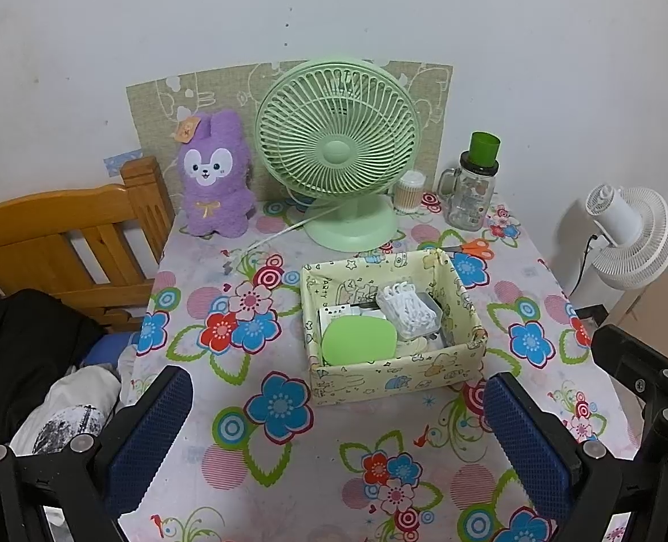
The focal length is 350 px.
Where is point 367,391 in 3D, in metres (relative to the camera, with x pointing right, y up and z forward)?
(0.038, -0.139, 0.386)

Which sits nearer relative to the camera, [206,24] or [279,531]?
[279,531]

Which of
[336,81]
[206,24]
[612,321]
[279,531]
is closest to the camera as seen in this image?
[279,531]

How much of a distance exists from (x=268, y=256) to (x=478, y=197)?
0.387m

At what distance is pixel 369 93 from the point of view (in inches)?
14.61

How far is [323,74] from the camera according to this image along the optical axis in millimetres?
357

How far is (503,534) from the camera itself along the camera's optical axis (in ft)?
0.915

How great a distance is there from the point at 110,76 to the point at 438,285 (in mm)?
657

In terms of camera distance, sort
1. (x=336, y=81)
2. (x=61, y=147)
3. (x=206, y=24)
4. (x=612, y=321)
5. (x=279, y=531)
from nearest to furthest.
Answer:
(x=279, y=531)
(x=336, y=81)
(x=206, y=24)
(x=61, y=147)
(x=612, y=321)

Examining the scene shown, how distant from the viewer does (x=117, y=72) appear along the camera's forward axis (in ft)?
1.503

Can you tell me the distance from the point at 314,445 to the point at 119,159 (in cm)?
62.3

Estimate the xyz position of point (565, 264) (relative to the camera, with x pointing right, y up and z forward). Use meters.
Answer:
(0.782, 0.022, 0.998)

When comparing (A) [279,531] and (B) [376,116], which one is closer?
(A) [279,531]

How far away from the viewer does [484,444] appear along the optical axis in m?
0.364

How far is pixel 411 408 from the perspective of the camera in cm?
40.4

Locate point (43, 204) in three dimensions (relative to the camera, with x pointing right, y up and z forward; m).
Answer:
(-0.637, 0.145, 0.560)

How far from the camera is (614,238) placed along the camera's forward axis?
668mm

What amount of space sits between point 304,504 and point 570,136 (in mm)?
905

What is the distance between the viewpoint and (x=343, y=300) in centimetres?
48.2

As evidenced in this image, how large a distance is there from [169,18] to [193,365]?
549 millimetres

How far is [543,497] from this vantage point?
0.207 ft

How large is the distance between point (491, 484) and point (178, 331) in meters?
0.473

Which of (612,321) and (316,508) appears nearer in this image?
(316,508)
